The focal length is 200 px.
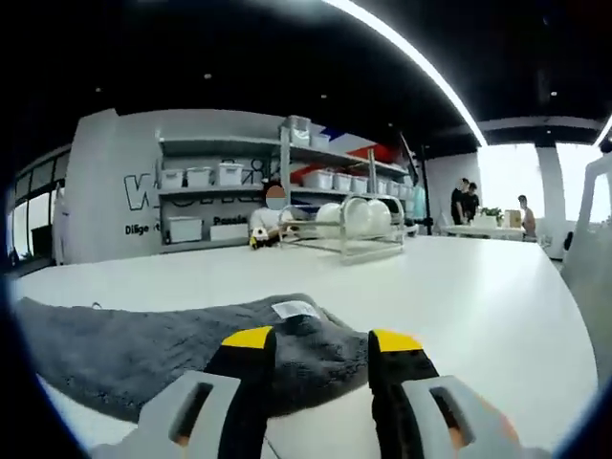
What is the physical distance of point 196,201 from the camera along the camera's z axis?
7.285ft

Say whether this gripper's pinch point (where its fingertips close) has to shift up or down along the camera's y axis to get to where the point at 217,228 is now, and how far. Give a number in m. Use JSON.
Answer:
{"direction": "up", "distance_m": 0.178}

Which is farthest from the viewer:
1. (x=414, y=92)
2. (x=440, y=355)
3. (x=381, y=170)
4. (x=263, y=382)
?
(x=381, y=170)

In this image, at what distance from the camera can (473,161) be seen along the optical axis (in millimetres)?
4124

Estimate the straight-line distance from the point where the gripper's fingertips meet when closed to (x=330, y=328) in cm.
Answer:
4.7

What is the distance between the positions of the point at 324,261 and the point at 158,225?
246.8 centimetres

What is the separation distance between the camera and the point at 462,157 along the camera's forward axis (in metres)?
4.39

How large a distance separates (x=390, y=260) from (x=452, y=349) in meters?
0.39

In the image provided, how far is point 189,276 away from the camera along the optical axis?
41.3 cm

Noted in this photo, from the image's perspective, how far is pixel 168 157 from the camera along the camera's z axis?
191.4 cm

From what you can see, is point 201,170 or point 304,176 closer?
point 201,170

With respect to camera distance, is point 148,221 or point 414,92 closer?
point 148,221

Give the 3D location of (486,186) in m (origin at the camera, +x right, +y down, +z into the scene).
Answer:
(4.563, -1.418, 3.934)

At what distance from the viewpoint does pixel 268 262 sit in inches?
22.67

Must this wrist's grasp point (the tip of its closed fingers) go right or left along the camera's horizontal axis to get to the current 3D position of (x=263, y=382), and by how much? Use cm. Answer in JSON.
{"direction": "left", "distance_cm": 3.4}

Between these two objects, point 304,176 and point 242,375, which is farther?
point 304,176

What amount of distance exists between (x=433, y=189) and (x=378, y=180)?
3.04 m

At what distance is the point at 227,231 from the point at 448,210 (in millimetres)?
5490

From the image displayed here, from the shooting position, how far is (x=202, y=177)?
1841 millimetres

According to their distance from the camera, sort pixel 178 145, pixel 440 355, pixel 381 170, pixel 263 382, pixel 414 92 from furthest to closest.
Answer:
pixel 381 170 > pixel 414 92 > pixel 178 145 > pixel 440 355 > pixel 263 382

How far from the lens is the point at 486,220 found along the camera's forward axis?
2069 millimetres

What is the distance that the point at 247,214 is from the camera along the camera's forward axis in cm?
263.5

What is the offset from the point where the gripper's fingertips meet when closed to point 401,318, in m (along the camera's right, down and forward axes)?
(0.084, 0.036, 0.077)

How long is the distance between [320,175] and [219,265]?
2.26 m

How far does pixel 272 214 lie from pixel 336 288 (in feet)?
5.23

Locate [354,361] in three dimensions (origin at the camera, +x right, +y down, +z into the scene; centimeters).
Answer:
(2.7, 9.3, 13.1)

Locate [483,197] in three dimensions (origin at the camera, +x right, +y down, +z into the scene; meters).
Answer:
(4.484, -1.132, 4.040)
